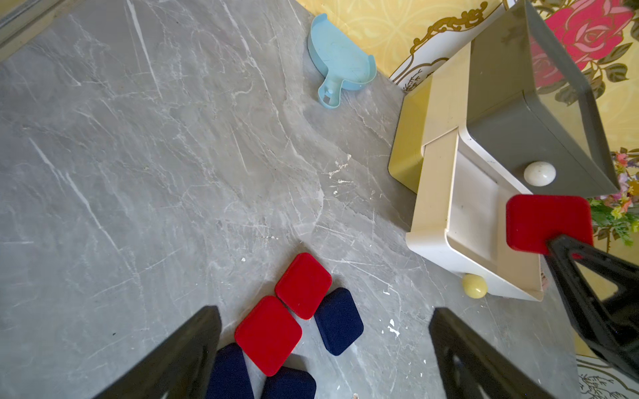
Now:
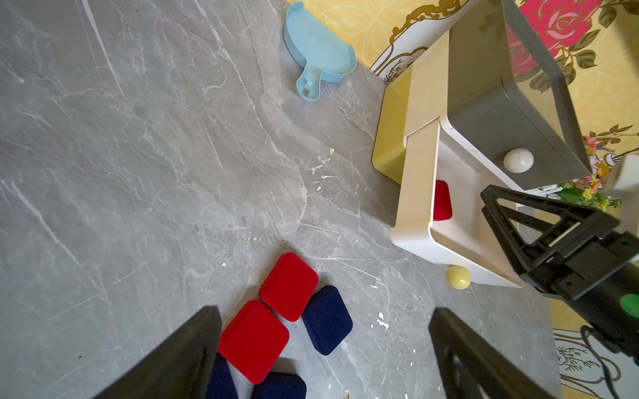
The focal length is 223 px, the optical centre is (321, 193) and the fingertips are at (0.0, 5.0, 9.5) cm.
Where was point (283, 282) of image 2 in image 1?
[297, 280]
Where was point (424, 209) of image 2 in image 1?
[441, 215]
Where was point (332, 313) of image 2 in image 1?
[344, 315]
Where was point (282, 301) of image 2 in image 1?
[296, 298]
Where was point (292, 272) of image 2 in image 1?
[306, 271]
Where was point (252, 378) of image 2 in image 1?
[265, 370]
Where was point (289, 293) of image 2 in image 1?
[303, 291]
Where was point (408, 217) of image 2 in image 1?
[424, 222]
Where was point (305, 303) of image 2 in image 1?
[317, 302]
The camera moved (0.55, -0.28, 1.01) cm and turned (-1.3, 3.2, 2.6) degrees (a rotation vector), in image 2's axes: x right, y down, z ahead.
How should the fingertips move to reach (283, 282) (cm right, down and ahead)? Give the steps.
In image 1: (297, 280)
Lens distortion: small
Without the rotation = (297, 280) rotated by (1.3, -3.2, -2.6) degrees = (288, 276)
Parallax in y = 276 − 282 = -6 px, too small to triangulate
Depth ≈ 25.5 cm
Right of the camera ≈ -4.4 cm
Down from the camera ≈ 9.5 cm
From the fingertips = (right, down, depth) − fingertips = (-4.4, 9.5, 25.5) − (0.0, 5.0, 9.5) = (-4.4, 4.5, 16.0) cm
Between the fingers? no
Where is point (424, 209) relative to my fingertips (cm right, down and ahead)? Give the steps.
In image 1: (441, 215)
Lens distortion: small
Without the rotation = (441, 215) rotated by (1.3, -3.2, -2.6) degrees = (426, 204)
Parallax in y = 204 − 209 = -5 px, too small to triangulate
Depth ≈ 25.4 cm
Right of the camera = (x − centre x) × depth / focal length = (424 − 321) × 25.4 / 223 = 11.7 cm
Down from the camera = (y − centre y) × depth / focal length = (209 − 193) × 25.4 / 223 = 1.8 cm
From the fingertips = (right, down, depth) − fingertips = (11.7, 1.8, 25.4) − (0.0, 5.0, 9.5) = (11.7, -3.2, 15.9) cm
Between the fingers? no
